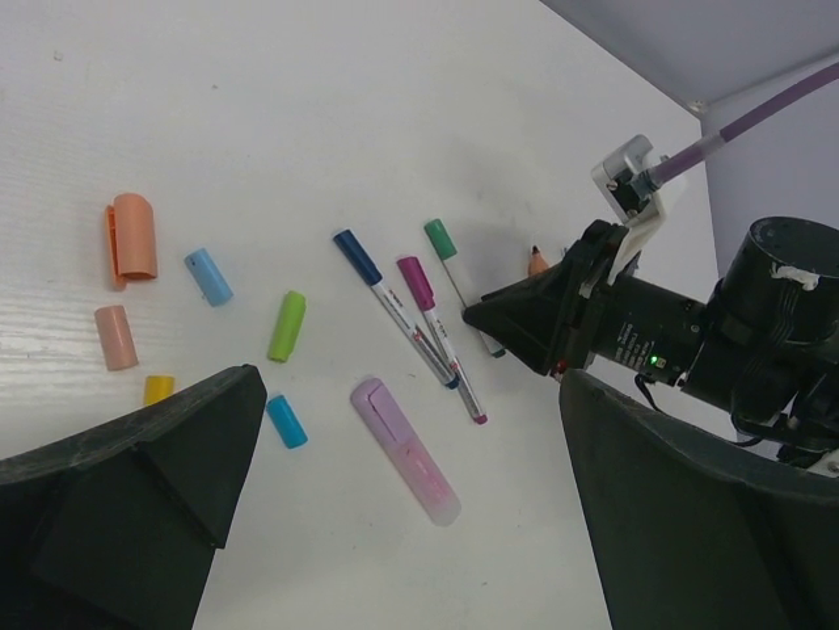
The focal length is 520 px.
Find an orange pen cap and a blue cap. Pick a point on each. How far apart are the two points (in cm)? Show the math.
Orange pen cap: pixel (129, 217), depth ≈ 24.4 cm
Blue cap: pixel (345, 239), depth ≈ 33.3 cm
Difference across the image ≈ 9.0 cm
Depth difference = 33.3 - 24.4 = 8.9 cm
Straight-line distance = √(difference across the image² + depth difference²) = √(9.0² + 8.9²) = 12.7 cm
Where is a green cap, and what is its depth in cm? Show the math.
Pixel: (435, 230)
Edge pixels: (430, 221), (450, 258)
Apparent span = √((450 - 430)² + (258 - 221)²) = 42 px
Real span ≈ 3.2 cm
Depth = focal length · real span / apparent span = 520 · 3.2 / 42 = 39.6 cm
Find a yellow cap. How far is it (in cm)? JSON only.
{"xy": [159, 386], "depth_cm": 25.3}
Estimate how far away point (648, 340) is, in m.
0.310
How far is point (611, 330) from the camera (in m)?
0.318
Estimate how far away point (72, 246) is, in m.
0.243
